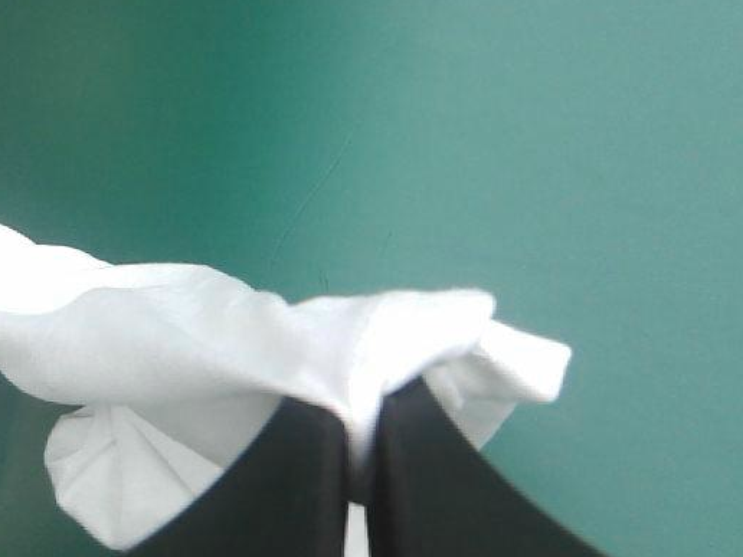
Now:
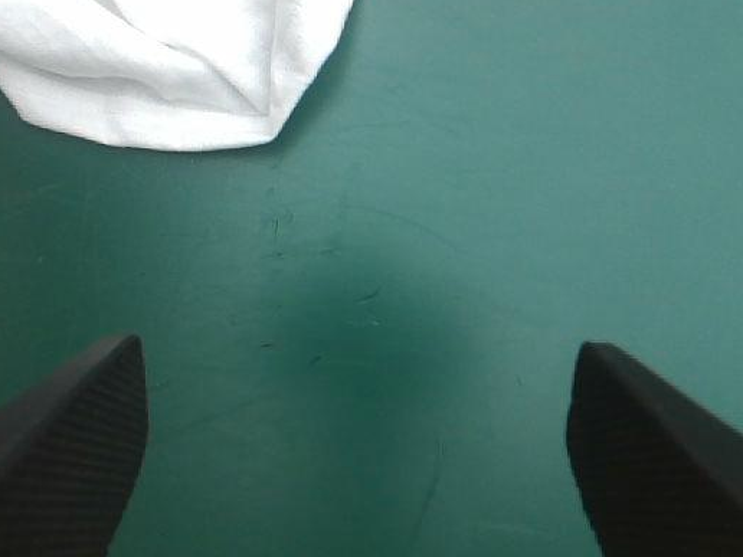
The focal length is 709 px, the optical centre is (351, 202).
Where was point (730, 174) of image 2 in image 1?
out of view
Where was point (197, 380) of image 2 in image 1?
out of view
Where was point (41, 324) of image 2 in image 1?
out of view
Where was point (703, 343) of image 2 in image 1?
out of view
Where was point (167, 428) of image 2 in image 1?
out of view
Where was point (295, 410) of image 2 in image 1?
out of view
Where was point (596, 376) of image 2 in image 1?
on the gripper
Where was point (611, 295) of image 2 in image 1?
out of view
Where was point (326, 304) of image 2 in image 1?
out of view
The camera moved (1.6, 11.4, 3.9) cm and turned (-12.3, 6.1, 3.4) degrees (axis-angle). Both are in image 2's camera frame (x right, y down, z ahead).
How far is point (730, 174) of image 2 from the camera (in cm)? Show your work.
In image 1: out of view, so can't triangulate
Depth: about 27.4 cm
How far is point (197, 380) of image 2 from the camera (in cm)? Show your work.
In image 1: out of view, so can't triangulate
Depth: about 26.7 cm
